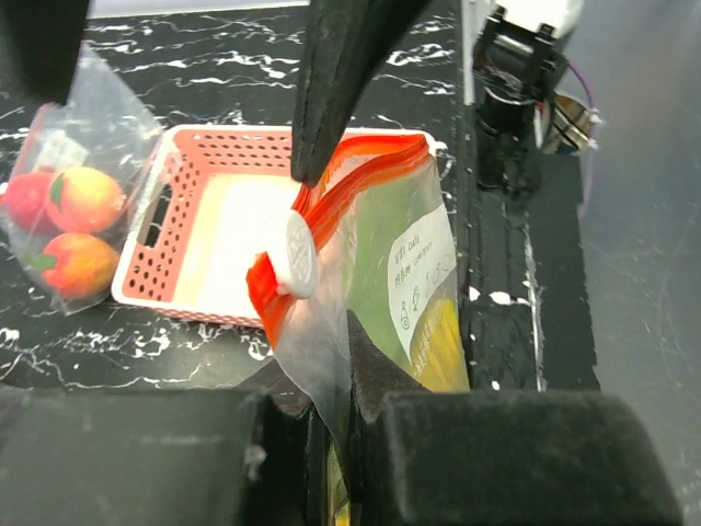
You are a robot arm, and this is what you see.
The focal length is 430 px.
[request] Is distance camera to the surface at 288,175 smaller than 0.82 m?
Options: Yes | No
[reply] Yes
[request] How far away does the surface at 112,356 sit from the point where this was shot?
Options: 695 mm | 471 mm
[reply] 471 mm
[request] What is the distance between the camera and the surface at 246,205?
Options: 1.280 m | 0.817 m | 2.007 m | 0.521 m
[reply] 0.521 m
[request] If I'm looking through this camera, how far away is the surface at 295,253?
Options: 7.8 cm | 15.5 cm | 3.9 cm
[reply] 7.8 cm
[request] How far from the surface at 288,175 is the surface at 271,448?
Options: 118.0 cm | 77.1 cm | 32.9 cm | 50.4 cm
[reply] 50.4 cm
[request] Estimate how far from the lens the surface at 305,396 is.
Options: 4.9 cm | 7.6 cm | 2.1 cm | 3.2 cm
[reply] 7.6 cm
